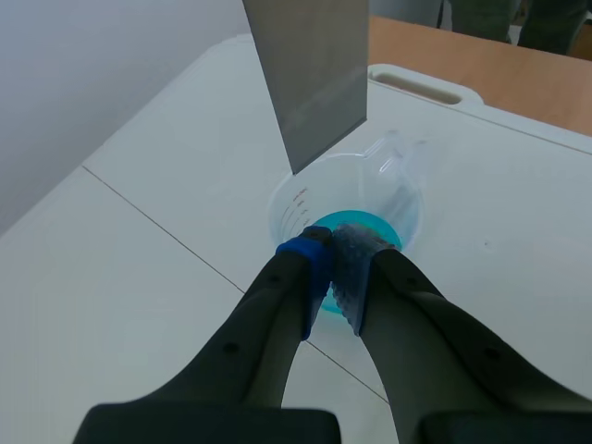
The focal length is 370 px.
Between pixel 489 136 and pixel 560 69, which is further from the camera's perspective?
pixel 560 69

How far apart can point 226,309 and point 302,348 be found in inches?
2.93

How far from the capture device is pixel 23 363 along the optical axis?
12.64 inches

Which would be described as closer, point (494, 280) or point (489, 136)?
point (494, 280)

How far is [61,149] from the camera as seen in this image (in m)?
0.530

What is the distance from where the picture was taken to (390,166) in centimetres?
25.1

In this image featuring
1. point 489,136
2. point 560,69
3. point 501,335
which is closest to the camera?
point 501,335

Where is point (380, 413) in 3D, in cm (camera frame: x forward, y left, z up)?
(24.0, -5.4, -12.3)

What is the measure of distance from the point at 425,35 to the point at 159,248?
27.63 inches

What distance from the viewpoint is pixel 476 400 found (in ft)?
0.201

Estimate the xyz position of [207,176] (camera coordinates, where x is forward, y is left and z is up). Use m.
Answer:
(0.384, 0.096, 0.056)

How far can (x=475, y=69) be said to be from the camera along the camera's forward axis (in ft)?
2.192

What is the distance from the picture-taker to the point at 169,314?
0.314 m

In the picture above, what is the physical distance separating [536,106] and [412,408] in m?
0.680

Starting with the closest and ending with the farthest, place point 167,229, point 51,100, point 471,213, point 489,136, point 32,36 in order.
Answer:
1. point 471,213
2. point 489,136
3. point 167,229
4. point 32,36
5. point 51,100

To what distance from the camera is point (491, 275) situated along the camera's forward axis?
0.878 ft

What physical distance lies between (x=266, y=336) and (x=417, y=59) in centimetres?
77.9

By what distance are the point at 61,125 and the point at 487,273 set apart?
0.569 m

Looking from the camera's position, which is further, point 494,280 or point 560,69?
point 560,69

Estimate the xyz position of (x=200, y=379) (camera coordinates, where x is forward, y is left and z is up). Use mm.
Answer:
(62, 17, -26)

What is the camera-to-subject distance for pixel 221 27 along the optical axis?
64.1cm

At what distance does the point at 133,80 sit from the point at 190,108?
0.626ft

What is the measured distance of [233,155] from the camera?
39.0 cm
